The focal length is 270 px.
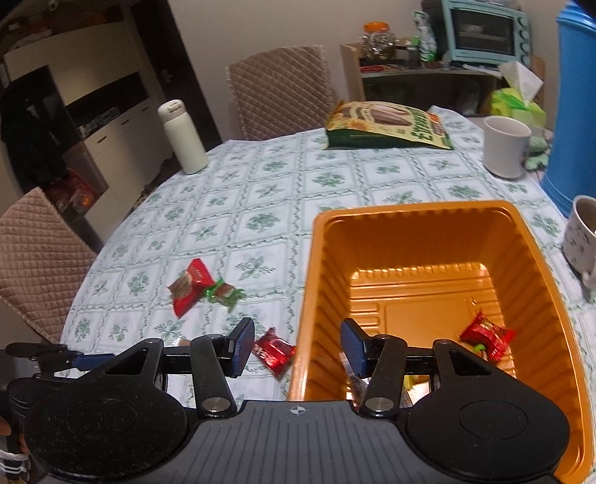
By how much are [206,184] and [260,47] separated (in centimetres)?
99.0

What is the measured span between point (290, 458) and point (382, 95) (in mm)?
1468

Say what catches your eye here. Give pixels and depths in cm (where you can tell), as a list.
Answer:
- red wrapped candy (488,337): 18.7 cm
- blue jug (574,112)
- sunflower-seed bag (387,127): 46.5 cm
- green-and-white patterned tablecloth (261,194): 45.9 cm
- white bottle (183,138): 55.4 cm
- white mug (507,145): 30.0 cm

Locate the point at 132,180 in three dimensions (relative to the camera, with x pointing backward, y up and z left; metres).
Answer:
(-2.177, 0.720, 1.530)

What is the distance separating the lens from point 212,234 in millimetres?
413

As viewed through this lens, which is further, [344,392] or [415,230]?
[415,230]

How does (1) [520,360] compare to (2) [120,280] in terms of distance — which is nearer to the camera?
(1) [520,360]

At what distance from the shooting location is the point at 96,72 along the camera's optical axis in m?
1.565

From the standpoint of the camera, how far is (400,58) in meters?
0.805

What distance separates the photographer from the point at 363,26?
0.926 metres

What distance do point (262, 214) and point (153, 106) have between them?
299.4 cm

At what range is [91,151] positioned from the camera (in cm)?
167.3

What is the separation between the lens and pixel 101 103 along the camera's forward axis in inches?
70.27

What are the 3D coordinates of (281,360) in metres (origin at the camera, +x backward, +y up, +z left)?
(-0.232, -0.090, 0.014)

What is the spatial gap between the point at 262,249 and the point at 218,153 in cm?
43.2

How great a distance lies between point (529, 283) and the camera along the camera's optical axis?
0.578ft

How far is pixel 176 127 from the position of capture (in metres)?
0.532
